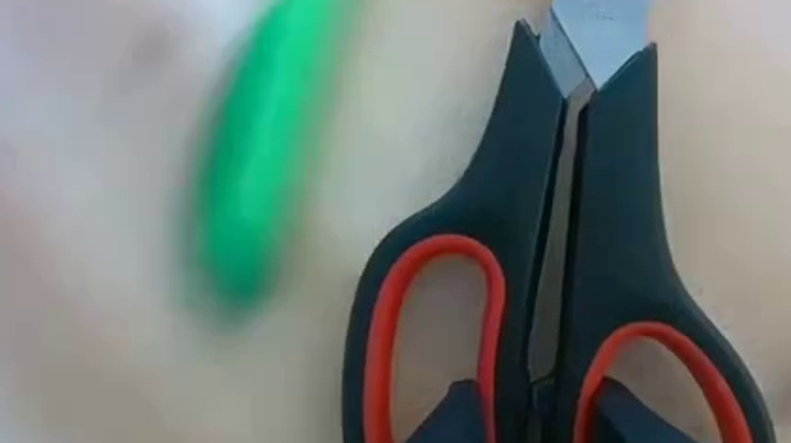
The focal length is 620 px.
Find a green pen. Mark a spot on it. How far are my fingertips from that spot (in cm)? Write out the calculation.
Where the fingertips would meet: at (549, 415), depth ≈ 10.9 cm
Green pen: at (263, 136), depth ≈ 11.4 cm
Forward = object depth − fingertip depth = 11.4 − 10.9 = 0.5 cm
Right of the fingertips ≈ -5.3 cm
Down from the fingertips ≈ -5.1 cm
Total distance = √(forward² + right² + down²) = √(0.5² + (-5.3)² + (-5.1)²) = 7.4 cm
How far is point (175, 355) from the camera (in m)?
0.12
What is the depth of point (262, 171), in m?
0.12
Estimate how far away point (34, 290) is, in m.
0.12
